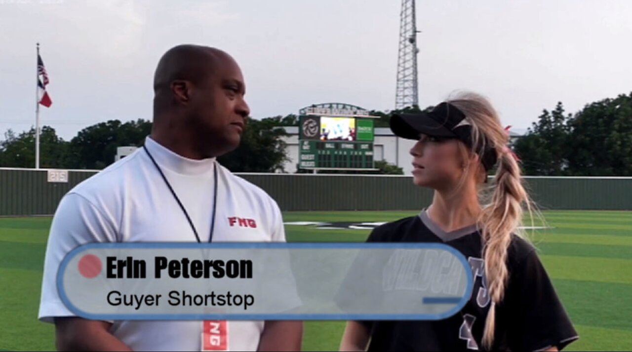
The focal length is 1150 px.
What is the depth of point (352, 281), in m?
2.284
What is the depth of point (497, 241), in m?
2.545
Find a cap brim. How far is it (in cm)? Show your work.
Pixel: (417, 126)
Endpoints: (390, 122), (457, 136)
Span in pixels = √((457 − 390)² + (136 − 122)²) = 68 px
Actual span ≈ 15.7 cm
Distance from the camera = focal length × actual span ÷ span in pixels = 1150 × 15.7 ÷ 68 = 265.5 cm
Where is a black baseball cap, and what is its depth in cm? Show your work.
Pixel: (440, 128)
Endpoints: (394, 114), (494, 151)
Span in pixels = √((494 − 394)² + (151 − 114)²) = 107 px
Actual span ≈ 24.5 cm
Distance from the camera = focal length × actual span ÷ span in pixels = 1150 × 24.5 ÷ 107 = 263.3 cm
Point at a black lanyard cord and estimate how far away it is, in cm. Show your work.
Pixel: (180, 202)
Endpoints: (144, 146), (214, 229)
Span in pixels = √((214 − 144)² + (229 − 146)²) = 109 px
Actual span ≈ 21.9 cm
Distance from the camera = focal length × actual span ÷ span in pixels = 1150 × 21.9 ÷ 109 = 231.1 cm
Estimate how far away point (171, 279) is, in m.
2.206
